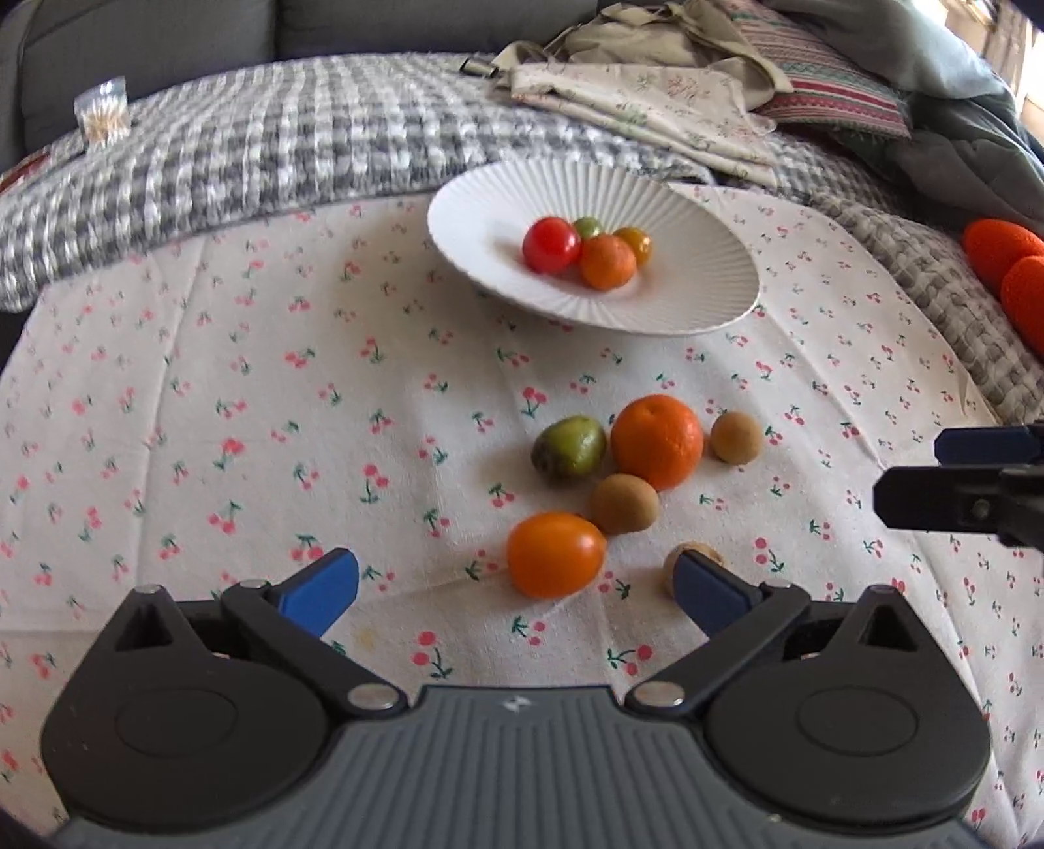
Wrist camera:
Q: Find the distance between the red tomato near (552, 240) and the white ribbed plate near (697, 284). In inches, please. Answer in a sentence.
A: The distance from the red tomato near (552, 240) to the white ribbed plate near (697, 284) is 3.9 in.
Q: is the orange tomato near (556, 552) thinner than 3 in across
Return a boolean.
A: true
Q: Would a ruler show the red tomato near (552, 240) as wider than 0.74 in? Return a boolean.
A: true
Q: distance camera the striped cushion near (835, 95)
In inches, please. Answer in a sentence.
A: Relative to the camera, the striped cushion near (835, 95) sits at a depth of 17.8 in.
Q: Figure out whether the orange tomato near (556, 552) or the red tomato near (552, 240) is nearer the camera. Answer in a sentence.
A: Looking at the red tomato near (552, 240) and the orange tomato near (556, 552), the camera sits closer to the orange tomato.
